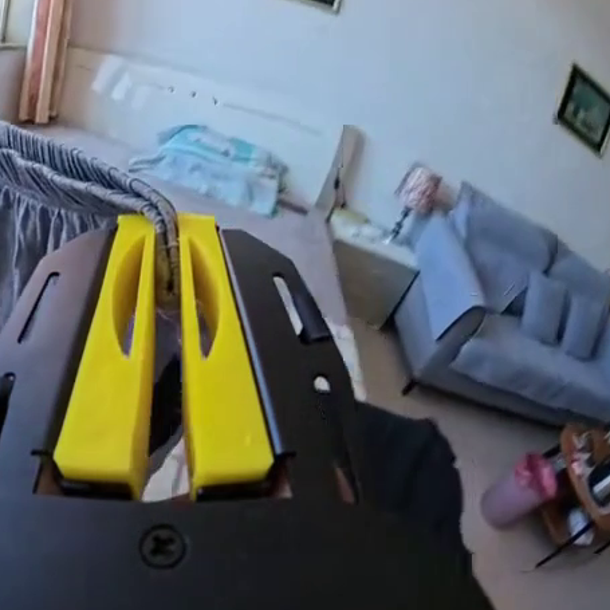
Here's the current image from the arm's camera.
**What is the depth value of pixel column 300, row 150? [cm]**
around 267.7 cm

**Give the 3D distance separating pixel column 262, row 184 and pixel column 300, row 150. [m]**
around 0.535 m

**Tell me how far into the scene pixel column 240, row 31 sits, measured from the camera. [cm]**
around 222.3 cm

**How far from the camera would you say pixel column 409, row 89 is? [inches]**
around 100.7 in

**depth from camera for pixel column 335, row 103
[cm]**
around 257.5 cm

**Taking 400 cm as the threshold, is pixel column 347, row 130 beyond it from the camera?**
no

